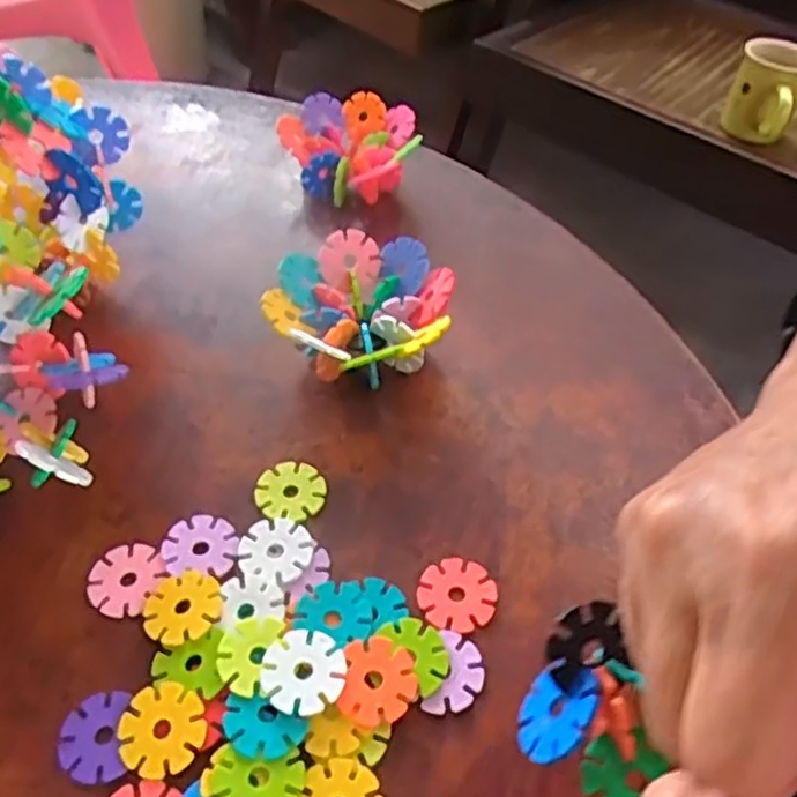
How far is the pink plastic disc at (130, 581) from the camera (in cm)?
34.0
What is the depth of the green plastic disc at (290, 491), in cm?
36.8
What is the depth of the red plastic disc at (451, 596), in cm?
33.7
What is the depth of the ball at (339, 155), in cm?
51.9
